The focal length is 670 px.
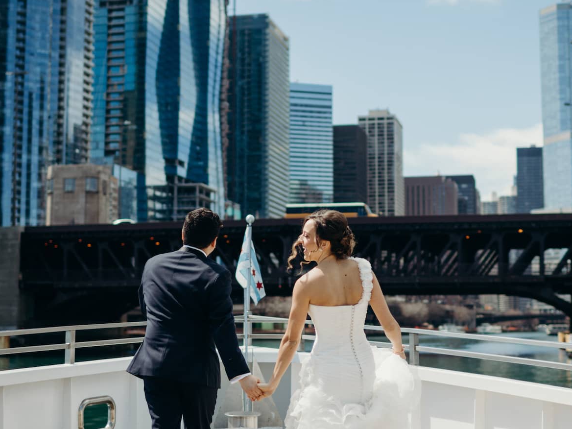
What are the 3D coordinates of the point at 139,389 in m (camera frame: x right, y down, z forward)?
(-1.56, 1.87, 7.04)

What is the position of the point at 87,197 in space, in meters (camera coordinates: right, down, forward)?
(-18.91, -1.62, 63.63)

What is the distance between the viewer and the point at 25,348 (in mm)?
6127

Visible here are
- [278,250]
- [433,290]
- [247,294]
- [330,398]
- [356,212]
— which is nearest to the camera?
[330,398]

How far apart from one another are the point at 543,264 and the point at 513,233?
454cm

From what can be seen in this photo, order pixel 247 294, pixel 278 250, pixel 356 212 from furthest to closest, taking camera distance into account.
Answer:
pixel 356 212 → pixel 278 250 → pixel 247 294

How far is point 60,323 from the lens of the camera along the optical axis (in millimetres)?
60488

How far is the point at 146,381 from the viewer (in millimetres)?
4035

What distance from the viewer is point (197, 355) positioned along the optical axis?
4.01m

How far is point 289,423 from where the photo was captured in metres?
4.04

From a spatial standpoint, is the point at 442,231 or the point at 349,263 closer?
the point at 349,263

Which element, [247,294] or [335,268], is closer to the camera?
[335,268]

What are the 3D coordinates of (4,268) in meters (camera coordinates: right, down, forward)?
(-22.40, 4.28, 52.67)

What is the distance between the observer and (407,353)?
6654 mm

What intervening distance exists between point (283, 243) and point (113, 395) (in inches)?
1744

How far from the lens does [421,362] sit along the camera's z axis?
34.9m

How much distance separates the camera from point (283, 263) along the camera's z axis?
56512 millimetres

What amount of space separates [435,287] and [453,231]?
163 inches

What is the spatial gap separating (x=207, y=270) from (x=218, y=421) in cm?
381

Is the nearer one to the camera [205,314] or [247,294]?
[205,314]

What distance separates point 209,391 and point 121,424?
3.10 meters

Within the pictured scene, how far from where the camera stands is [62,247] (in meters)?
57.4

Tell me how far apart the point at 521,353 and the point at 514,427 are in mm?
54366
